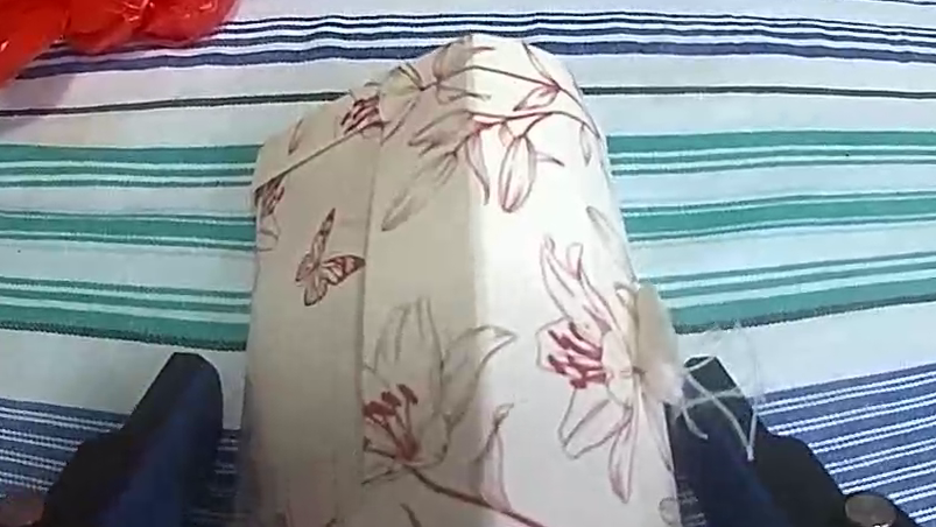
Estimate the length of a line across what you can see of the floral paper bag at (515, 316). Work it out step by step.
Physical span ≈ 7.5 cm
Edges: (249, 327), (667, 310)
Apparent span = √((667 − 249)² + (327 − 310)²) = 418 px
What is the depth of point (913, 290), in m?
0.146
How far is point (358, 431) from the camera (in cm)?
10.0
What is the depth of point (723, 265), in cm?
15.1
